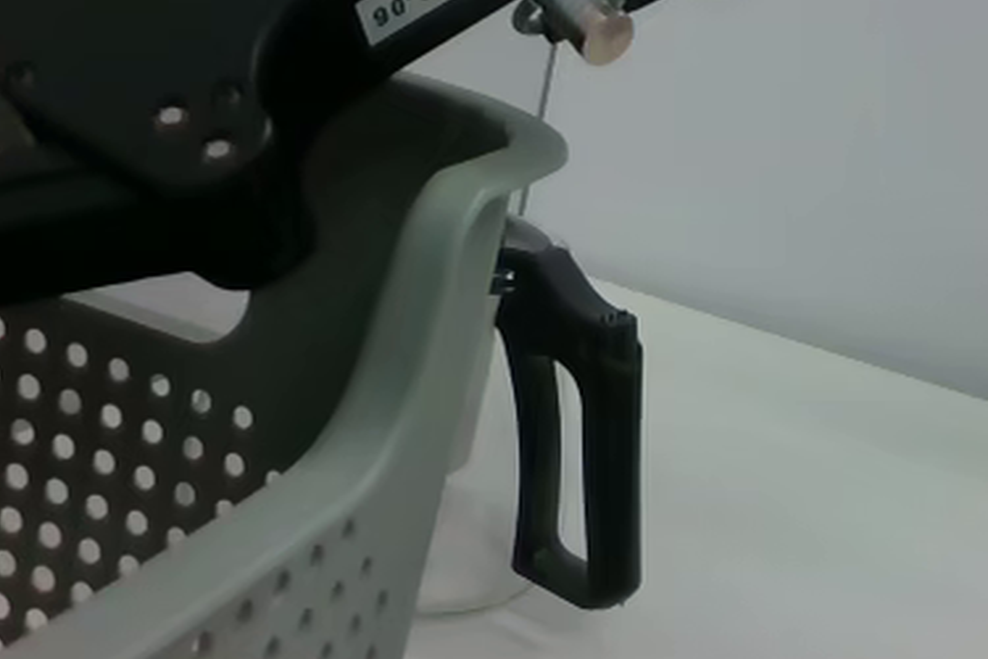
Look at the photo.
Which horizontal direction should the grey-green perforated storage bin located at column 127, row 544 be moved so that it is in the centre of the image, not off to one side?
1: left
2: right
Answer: 2
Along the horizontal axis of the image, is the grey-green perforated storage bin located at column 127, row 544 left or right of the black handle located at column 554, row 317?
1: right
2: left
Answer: 2
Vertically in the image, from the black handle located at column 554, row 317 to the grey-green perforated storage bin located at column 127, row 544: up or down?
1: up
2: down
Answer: 2
